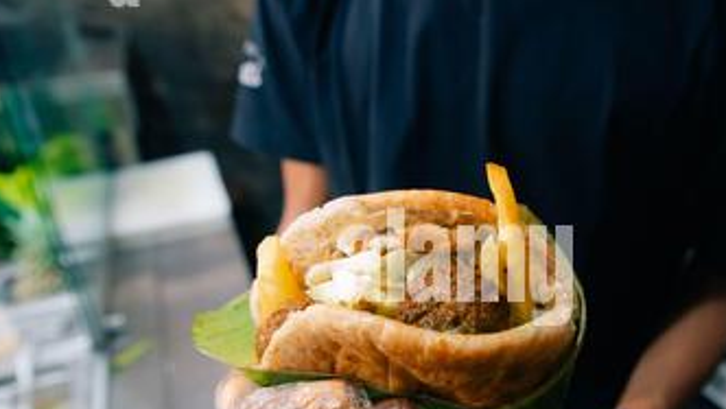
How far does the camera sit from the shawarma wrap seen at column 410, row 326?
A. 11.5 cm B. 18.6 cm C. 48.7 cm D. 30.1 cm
D
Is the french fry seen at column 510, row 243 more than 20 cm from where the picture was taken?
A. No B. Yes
B
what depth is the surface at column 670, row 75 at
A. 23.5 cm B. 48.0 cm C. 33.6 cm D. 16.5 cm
B
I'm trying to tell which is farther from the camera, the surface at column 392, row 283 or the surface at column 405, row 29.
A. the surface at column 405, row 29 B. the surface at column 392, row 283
A
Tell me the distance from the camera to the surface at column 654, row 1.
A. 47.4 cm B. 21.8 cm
A
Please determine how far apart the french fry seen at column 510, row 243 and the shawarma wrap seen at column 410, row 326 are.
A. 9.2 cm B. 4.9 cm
B
